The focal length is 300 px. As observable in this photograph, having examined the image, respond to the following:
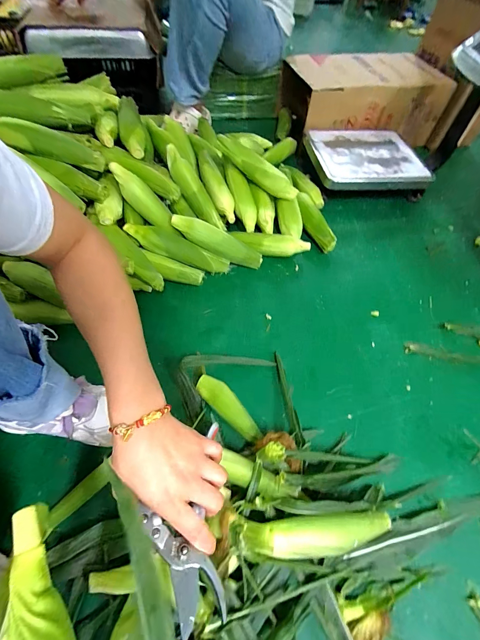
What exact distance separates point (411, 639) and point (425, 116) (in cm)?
148.1

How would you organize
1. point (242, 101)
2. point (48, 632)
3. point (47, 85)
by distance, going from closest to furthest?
point (48, 632) < point (47, 85) < point (242, 101)

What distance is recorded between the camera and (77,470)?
0.492 m

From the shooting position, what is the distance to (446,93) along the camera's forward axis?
3.373 ft

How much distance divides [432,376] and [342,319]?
21.3 cm

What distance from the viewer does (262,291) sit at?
716 millimetres

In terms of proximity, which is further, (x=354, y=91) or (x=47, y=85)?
(x=354, y=91)

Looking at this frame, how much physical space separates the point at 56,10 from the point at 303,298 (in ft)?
3.961

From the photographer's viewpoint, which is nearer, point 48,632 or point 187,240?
point 48,632

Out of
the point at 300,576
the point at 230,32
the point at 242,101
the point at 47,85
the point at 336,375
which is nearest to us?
the point at 300,576

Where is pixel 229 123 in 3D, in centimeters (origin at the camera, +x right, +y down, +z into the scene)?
(-4.3, -80.6, 121.5)

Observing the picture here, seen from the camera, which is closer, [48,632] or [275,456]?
[48,632]

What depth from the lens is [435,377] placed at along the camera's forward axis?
618 mm

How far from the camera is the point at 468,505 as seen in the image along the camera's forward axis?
0.485 m

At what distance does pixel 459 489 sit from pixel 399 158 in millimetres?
929

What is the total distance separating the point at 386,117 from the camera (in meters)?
1.018

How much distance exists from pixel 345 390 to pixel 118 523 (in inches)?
17.79

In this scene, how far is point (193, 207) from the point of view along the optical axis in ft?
2.394

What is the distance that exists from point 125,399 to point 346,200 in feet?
2.975

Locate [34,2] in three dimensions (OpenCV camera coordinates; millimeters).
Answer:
(-662, -1022, 956)

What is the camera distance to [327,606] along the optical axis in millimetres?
382

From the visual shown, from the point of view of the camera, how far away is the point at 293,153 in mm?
1031

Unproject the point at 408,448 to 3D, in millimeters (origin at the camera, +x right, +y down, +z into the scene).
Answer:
(303, 231, 534)
